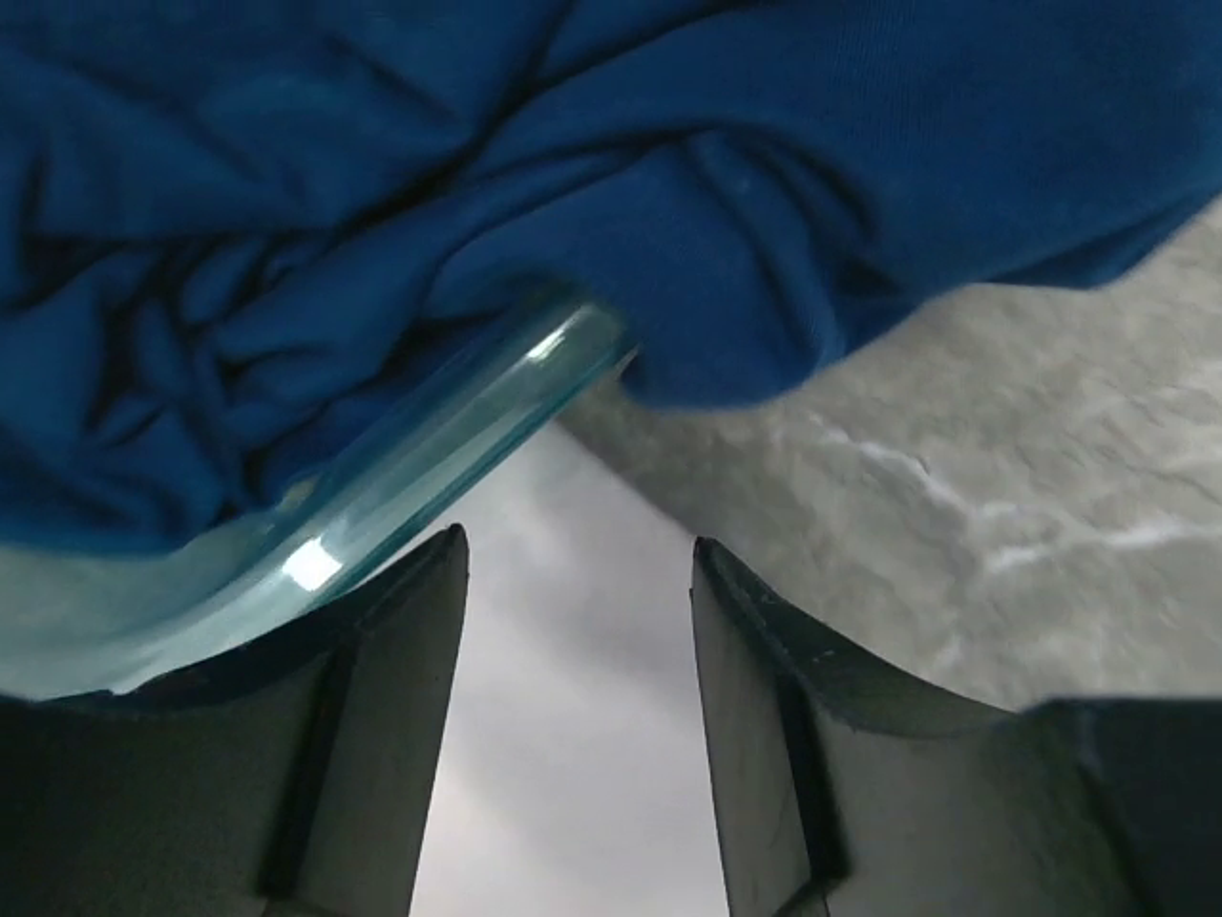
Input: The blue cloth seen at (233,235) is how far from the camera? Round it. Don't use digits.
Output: sixteen centimetres
